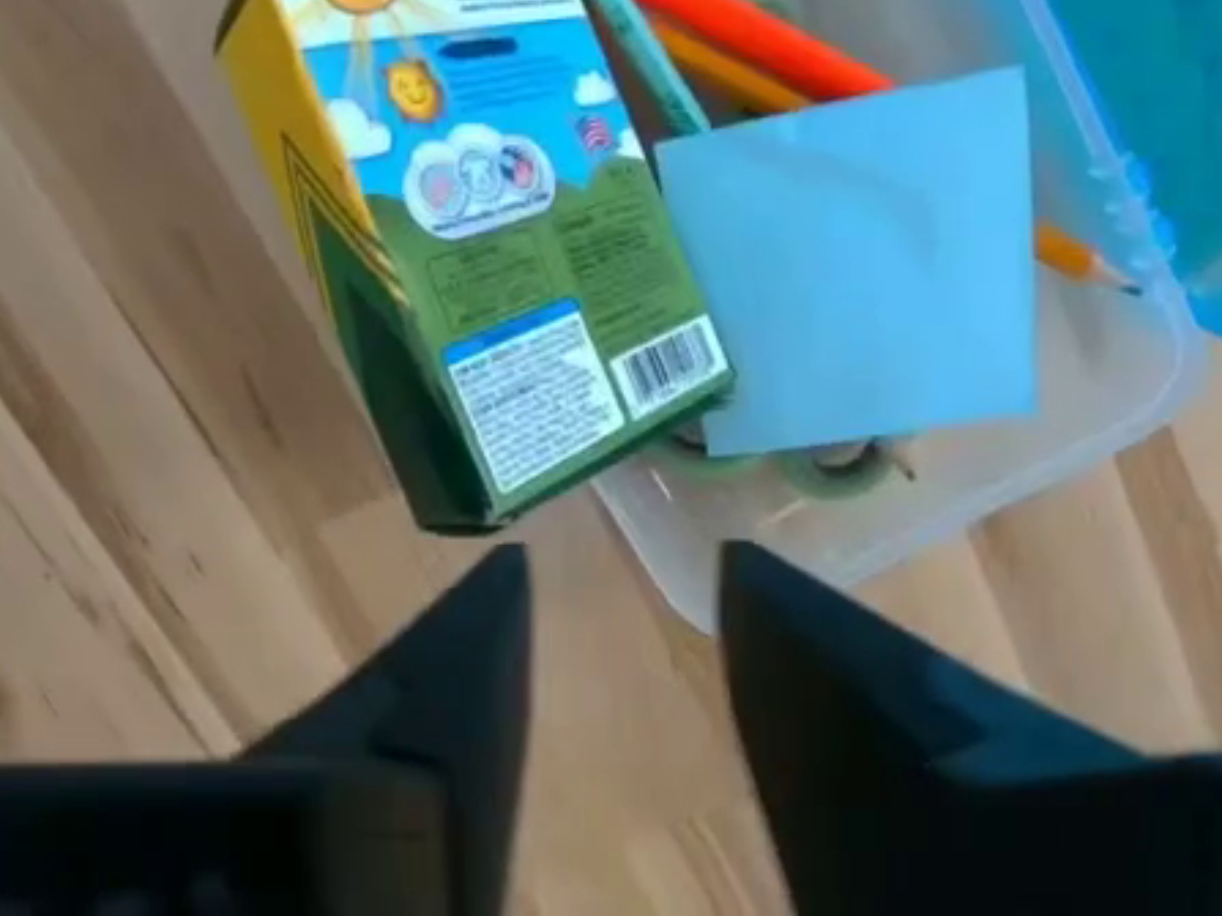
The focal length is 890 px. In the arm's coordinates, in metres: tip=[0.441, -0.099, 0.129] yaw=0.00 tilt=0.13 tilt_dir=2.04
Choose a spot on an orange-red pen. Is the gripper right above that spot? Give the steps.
Orange-red pen: at (725, 31)
Spot straight below the gripper: (624, 449)
Gap right in the picture: about 0.022 m
Gap up in the picture: about 0.083 m
Picture right, in the arm's axes = (cos(yaw), sin(yaw)) = (cos(0.00), sin(0.00)) = (1.000, 0.000)
Picture up, in the arm's axes = (-sin(yaw), cos(yaw)) = (0.000, 1.000)
Move = gap right * picture right + gap up * picture up = 0.022 * (1.000, 0.000) + 0.083 * (0.000, 1.000) = (0.022, 0.083) m
New position = tip + move = (0.441, -0.099) + (0.022, 0.083) = (0.463, -0.016) m
Distance to move = sqrt(0.022^2 + 0.083^2) = 0.086 m
Lined up (within 0.02 m)? 0.086 >= 0.02, so no
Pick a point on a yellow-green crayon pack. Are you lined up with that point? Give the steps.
Yellow-green crayon pack: at (479, 233)
Spot straight below the gripper: (624, 449)
Gap right in the picture: about -0.026 m
Gap up in the picture: about 0.039 m
Picture right, in the arm's axes = (cos(yaw), sin(yaw)) = (cos(0.00), sin(0.00)) = (1.000, 0.000)
Picture up, in the arm's axes = (-sin(yaw), cos(yaw)) = (0.000, 1.000)
Move = gap right * picture right + gap up * picture up = -0.026 * (1.000, 0.000) + 0.039 * (0.000, 1.000) = (-0.026, 0.039) m
New position = tip + move = (0.441, -0.099) + (-0.026, 0.039) = (0.415, -0.060) m
Distance to move = sqrt((-0.026)^2 + 0.039^2) = 0.047 m
Lined up (within 0.02 m)? 0.047 >= 0.02, so no
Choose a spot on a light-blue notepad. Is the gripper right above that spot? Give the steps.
Light-blue notepad: at (862, 258)
Spot straight below the gripper: (624, 449)
Gap right in the picture: about 0.049 m
Gap up in the picture: about 0.034 m
Picture right, in the arm's axes = (cos(yaw), sin(yaw)) = (cos(0.00), sin(0.00)) = (1.000, 0.000)
Picture up, in the arm's axes = (-sin(yaw), cos(yaw)) = (0.000, 1.000)
Move = gap right * picture right + gap up * picture up = 0.049 * (1.000, 0.000) + 0.034 * (0.000, 1.000) = (0.049, 0.034) m
New position = tip + move = (0.441, -0.099) + (0.049, 0.034) = (0.490, -0.065) m
Distance to move = sqrt(0.049^2 + 0.034^2) = 0.060 m
Lined up (within 0.02 m)? 0.060 >= 0.02, so no
